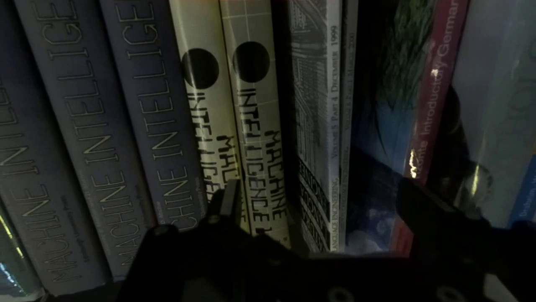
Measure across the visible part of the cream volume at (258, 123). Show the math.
Physical size ≈ 2.9 cm
Opposite edges: (236, 126), (280, 121)
Apparent size = √((280 − 236)² + (126 − 121)²) = 44 px
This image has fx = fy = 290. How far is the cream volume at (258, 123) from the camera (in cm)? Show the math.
Depth = focal length × physical size / apparent size = 290 × 2.9 / 44 = 19.1 cm
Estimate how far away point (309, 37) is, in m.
0.15
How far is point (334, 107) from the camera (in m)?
0.14
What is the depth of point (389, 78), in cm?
16.5
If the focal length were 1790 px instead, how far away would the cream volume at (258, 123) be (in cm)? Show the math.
Depth = focal length × physical size / apparent size = 1790 × 2.9 / 44 = 118.0 cm
